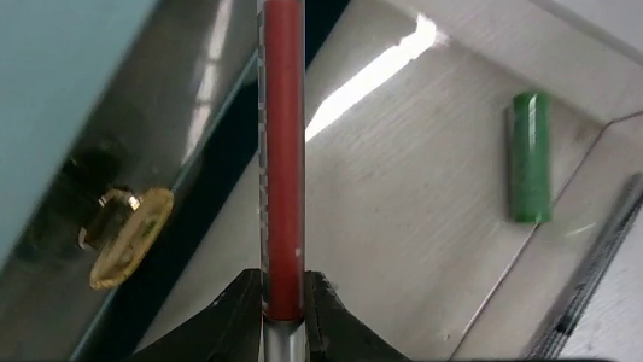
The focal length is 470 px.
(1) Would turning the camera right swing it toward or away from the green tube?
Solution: toward
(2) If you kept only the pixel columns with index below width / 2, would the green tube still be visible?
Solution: no
